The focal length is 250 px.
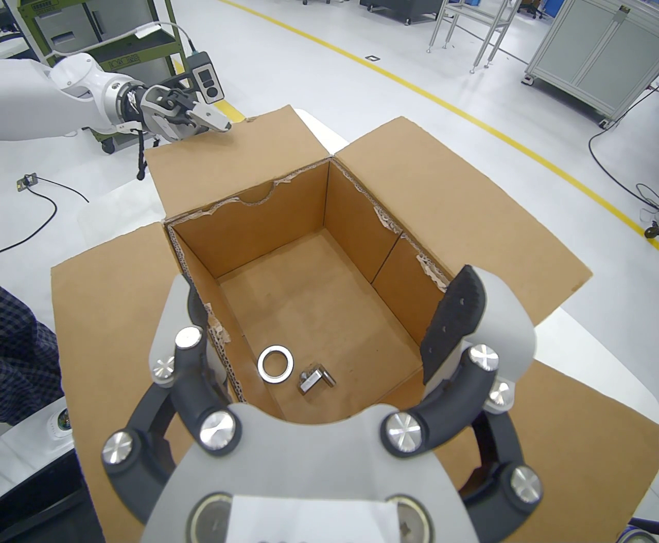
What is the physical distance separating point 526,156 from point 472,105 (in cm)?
68.8

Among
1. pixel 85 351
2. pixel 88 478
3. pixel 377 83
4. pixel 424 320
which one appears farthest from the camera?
pixel 377 83

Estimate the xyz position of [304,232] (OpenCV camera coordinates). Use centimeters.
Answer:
(-2.6, -4.6, 44.0)

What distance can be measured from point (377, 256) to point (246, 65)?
2485 mm

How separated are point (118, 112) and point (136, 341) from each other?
32.0cm

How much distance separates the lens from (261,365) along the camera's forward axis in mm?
344

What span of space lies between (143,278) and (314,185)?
0.781 ft

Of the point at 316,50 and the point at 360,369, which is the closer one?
the point at 360,369

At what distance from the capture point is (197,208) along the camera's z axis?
0.289 meters

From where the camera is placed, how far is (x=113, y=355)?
0.683ft

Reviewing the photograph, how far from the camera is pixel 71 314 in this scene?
222 mm

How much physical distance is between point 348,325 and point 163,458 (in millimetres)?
330

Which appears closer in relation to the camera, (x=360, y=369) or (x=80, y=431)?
(x=80, y=431)

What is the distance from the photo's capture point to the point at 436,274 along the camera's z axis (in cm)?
25.7

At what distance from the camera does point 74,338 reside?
0.212 meters

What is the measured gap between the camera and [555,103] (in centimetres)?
217.2

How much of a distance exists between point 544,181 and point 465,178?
6.353 ft

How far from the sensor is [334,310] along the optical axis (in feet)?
1.282

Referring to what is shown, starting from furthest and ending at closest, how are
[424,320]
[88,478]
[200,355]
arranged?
[424,320] > [88,478] > [200,355]

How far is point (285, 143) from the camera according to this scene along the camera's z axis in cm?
33.6

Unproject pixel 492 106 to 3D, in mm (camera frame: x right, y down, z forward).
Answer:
(1554, -1352, 2033)

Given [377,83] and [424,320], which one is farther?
[377,83]

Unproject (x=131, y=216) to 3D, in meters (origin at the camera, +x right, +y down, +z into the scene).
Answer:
(-0.366, -0.083, 0.471)
